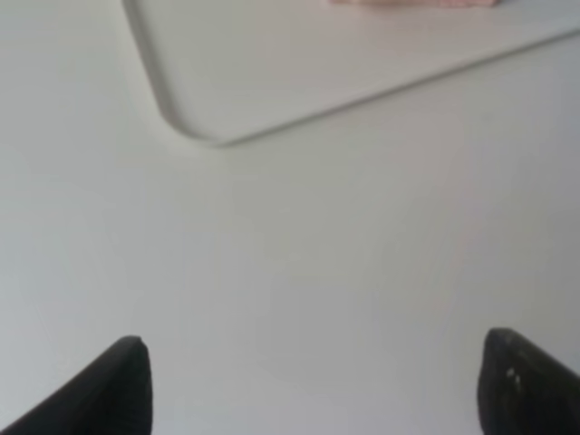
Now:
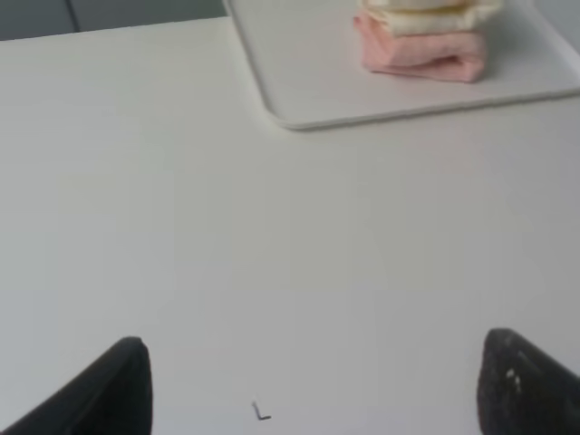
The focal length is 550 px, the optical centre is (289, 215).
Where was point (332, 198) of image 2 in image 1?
[273, 271]
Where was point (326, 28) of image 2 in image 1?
out of view
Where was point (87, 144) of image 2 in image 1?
out of view
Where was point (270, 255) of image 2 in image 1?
[189, 400]
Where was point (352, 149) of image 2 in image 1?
[299, 166]
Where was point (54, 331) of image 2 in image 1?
out of view
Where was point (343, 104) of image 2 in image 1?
[279, 74]
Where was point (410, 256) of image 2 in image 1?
[392, 363]
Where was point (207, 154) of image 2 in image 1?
[77, 216]
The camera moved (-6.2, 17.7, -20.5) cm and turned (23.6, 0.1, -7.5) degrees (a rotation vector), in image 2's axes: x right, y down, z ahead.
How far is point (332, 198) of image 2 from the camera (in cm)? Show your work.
Match in image 1: (273, 271)
Lens distortion: small
With the camera's turn undone = (273, 271) rotated by (-23.6, -0.1, 7.5) degrees = (245, 521)
Disparity in y = 521 - 198 = 323 px
Pixels from centre = 521 - 215 = 306 px
Depth = (focal length * move down - pixels from centre * move ahead) / disparity = (550 * 17.7 - 306 * (-20.5)) / 323 = (9735 - (-6273)) / 323 = 16008 / 323 = 49.6 cm
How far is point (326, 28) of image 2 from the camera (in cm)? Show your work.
Match in image 1: out of view, so can't triangulate
Estimated depth ≈ 66.5 cm
